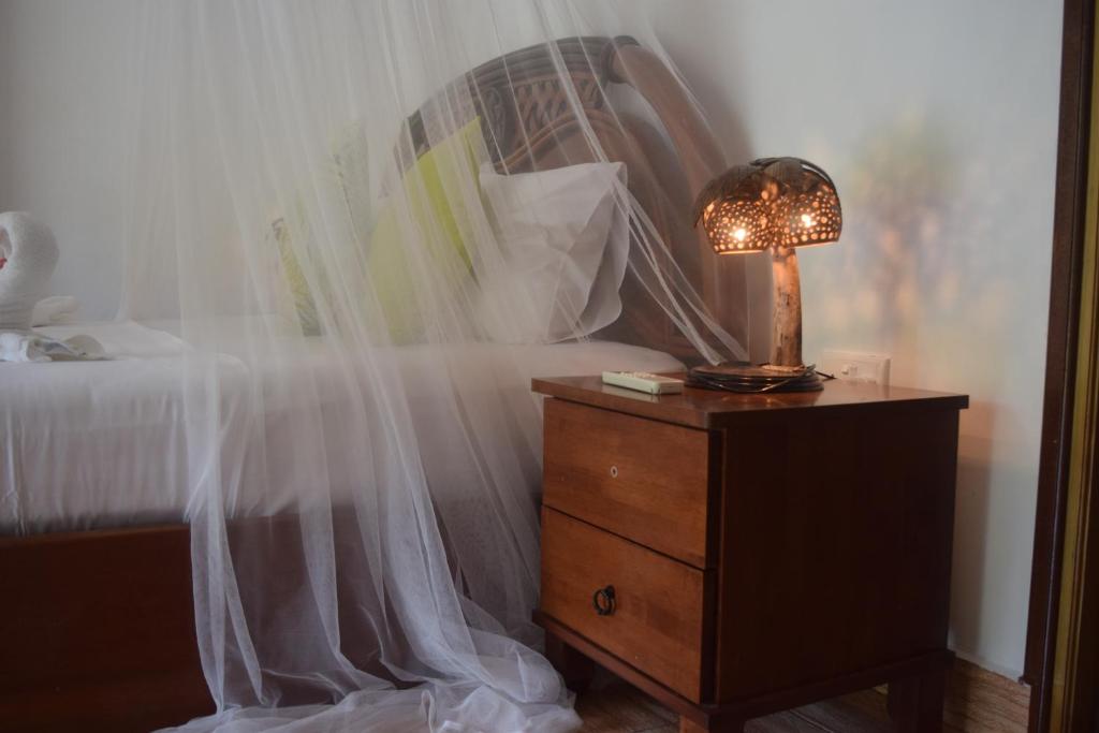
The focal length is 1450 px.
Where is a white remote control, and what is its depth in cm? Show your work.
Position in the image: (644, 381)
Edge pixels: (603, 376), (683, 386)
Size in pixels = √((683 - 603)² + (386 - 376)²) = 81 px
Physical size ≈ 13.6 cm
Distance = focal length · physical size / size in pixels = 1450 · 13.6 / 81 = 243.5 cm
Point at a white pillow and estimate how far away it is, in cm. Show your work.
Position in the image: (554, 253)
Edge pixels: (523, 342), (583, 165)
Size in pixels = √((583 - 523)² + (342 - 165)²) = 187 px
Physical size ≈ 36.7 cm
Distance = focal length · physical size / size in pixels = 1450 · 36.7 / 187 = 284.6 cm
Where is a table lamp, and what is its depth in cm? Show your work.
Position in the image: (777, 231)
Edge pixels: (768, 390), (773, 158)
Size in pixels = √((773 - 768)² + (390 - 158)²) = 232 px
Physical size ≈ 39.6 cm
Distance = focal length · physical size / size in pixels = 1450 · 39.6 / 232 = 247.5 cm
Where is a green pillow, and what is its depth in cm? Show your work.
Position in the image: (431, 225)
Edge pixels: (391, 335), (473, 120)
Size in pixels = √((473 - 391)² + (335 - 120)²) = 230 px
Physical size ≈ 42.6 cm
Distance = focal length · physical size / size in pixels = 1450 · 42.6 / 230 = 268.6 cm
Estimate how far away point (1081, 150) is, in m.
2.339
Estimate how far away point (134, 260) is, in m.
2.528
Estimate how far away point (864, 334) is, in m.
2.795
